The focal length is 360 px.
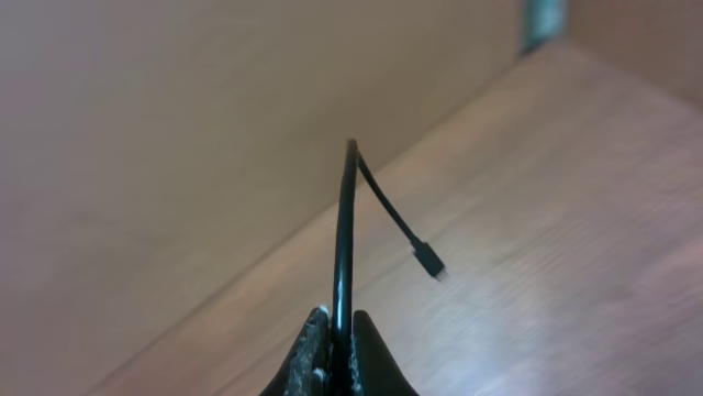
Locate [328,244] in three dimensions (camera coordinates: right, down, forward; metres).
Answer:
(-0.034, 0.086, 0.638)

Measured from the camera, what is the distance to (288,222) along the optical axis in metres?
0.650

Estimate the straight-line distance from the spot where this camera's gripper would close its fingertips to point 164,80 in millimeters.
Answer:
399

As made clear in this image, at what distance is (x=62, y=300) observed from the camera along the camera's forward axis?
53.0 centimetres

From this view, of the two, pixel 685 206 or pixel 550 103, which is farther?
pixel 550 103

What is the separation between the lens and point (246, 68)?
430 millimetres

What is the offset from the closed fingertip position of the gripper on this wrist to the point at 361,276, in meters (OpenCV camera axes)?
(0.023, 0.096, 0.489)

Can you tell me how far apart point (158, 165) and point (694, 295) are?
0.661 m

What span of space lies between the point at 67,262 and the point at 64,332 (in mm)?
167

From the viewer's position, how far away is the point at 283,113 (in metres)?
0.496

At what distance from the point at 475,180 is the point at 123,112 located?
497 millimetres

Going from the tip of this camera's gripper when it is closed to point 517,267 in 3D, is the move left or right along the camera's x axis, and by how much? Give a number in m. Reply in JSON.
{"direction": "right", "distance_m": 0.236}

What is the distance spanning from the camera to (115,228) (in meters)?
0.492

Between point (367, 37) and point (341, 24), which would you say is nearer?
point (341, 24)

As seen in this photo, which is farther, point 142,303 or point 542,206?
point 142,303

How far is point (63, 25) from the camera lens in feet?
1.068

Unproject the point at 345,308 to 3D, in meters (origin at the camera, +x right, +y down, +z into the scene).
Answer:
(-0.001, 0.028, 0.089)

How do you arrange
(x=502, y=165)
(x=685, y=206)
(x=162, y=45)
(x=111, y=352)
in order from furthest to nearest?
(x=111, y=352) → (x=502, y=165) → (x=685, y=206) → (x=162, y=45)

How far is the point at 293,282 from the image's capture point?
0.632m

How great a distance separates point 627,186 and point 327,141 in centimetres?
42.8

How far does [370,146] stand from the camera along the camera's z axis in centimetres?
61.7

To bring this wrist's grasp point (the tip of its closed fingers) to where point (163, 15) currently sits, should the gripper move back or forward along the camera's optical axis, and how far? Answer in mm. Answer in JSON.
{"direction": "forward", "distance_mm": 261}

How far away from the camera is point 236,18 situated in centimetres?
38.8

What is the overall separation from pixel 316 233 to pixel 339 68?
0.301 meters

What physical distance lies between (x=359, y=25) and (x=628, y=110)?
1.369 ft

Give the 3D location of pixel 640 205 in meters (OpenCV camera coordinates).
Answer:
(0.385, 0.012, 0.464)

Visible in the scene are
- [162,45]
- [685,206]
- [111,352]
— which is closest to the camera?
[162,45]
